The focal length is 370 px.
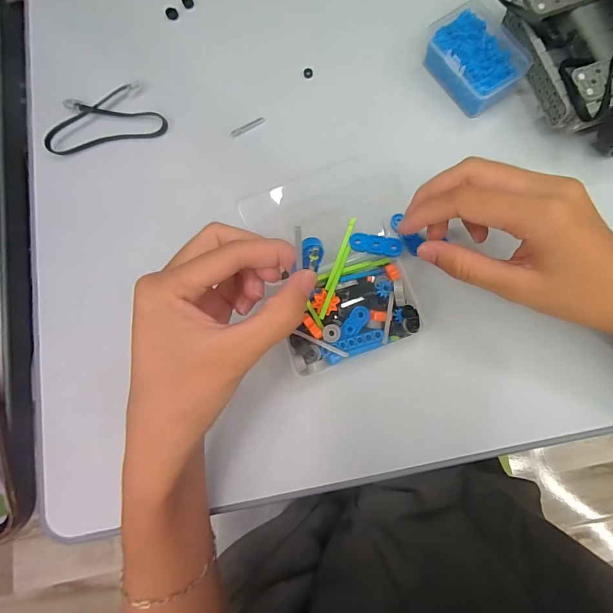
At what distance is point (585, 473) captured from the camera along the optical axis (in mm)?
795

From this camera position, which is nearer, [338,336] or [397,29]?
[338,336]

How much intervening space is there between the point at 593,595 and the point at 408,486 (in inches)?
6.67

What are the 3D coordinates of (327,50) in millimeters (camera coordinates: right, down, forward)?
(20, -233, 311)

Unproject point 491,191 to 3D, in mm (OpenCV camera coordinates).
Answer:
(98, -61, 181)

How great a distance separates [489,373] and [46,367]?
0.332 m

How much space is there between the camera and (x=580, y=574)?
23.5 cm

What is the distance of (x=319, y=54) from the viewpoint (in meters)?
0.310

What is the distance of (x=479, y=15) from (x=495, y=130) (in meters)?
0.091

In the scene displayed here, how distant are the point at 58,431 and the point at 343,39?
1.317 feet

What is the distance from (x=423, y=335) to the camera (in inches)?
10.70

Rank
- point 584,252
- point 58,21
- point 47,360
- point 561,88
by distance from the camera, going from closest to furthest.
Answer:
1. point 584,252
2. point 561,88
3. point 47,360
4. point 58,21

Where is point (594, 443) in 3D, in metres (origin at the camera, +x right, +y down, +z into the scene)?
(0.643, 0.300, 0.796)

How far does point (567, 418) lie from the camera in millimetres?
251

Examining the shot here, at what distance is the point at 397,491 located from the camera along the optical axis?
0.382 meters

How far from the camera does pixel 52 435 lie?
298 mm

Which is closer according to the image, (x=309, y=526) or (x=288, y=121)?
(x=288, y=121)

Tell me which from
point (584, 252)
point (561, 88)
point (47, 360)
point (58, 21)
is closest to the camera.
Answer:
point (584, 252)

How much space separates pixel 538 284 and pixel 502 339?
0.082m

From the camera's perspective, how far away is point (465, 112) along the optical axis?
27.9 cm

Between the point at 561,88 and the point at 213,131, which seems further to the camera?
the point at 213,131

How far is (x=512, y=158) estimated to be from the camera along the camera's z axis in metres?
0.268

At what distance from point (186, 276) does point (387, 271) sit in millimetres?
145
